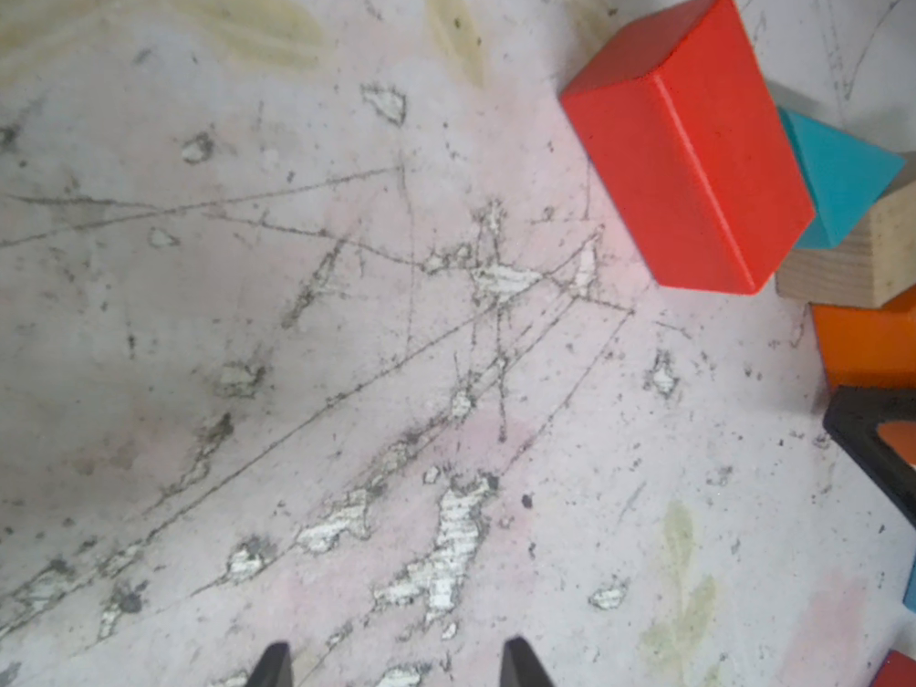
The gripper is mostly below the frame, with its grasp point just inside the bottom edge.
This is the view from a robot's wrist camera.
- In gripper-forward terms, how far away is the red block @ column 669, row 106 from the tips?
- About 7.2 centimetres.
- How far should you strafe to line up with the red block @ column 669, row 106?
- Right: 5.6 centimetres.
